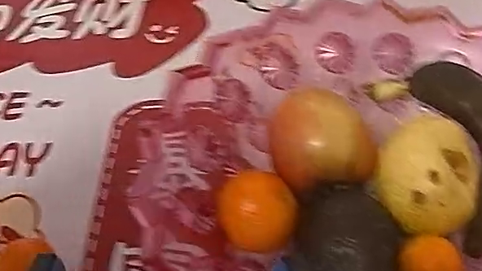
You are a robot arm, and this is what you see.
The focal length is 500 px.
[INFO] the dark avocado at pixel x=349, y=242 to the small orange fruit at pixel x=254, y=205 dist (inches): 2
[INFO] the small orange fruit at pixel x=254, y=205 depth from viewpoint (inches): 10
[INFO] farthest of the blackened banana at pixel x=449, y=87 and the dark avocado at pixel x=349, y=242: blackened banana
